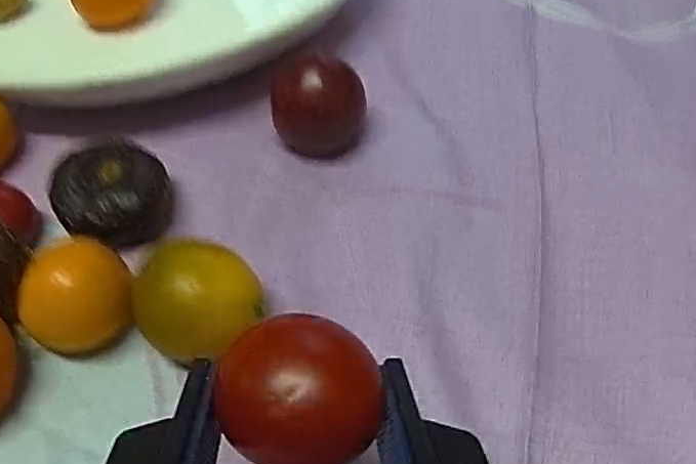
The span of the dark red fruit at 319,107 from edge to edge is 3.7cm.
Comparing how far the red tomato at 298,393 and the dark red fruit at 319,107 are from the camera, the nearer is the red tomato.
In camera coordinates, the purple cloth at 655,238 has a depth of 21.5cm.
